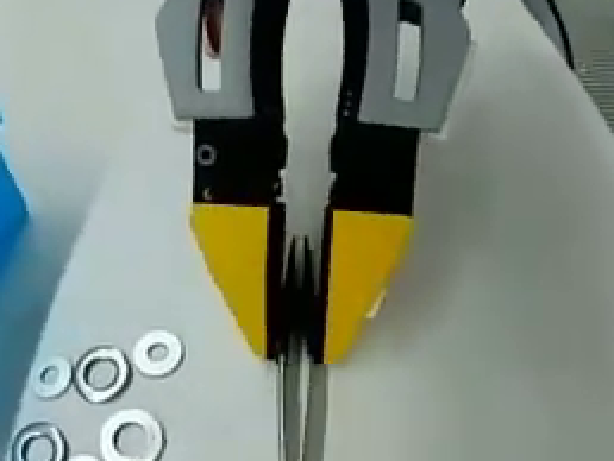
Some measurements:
[request] depth check: point [15, 255] vs point [155, 108], which is farther
[reply] point [155, 108]
[request] Now determine: point [70, 369] or point [577, 81], which is farther from the camera?
[reply] point [577, 81]
[request] How far is point [215, 8] from me, looking through this camera?
[reply] 122 millimetres
[request] What's the range from the camera to point [1, 447]?
[reply] 123 millimetres
[request] Does the gap between the lens and point [91, 17] exceed 500 millimetres?
[reply] no
[request] How much distance lies between point [577, 81] and point [155, 108], point to point?
[reply] 236 millimetres
[request] Tell me how far it is between point [215, 8] and point [70, 369].
[reply] 116 millimetres
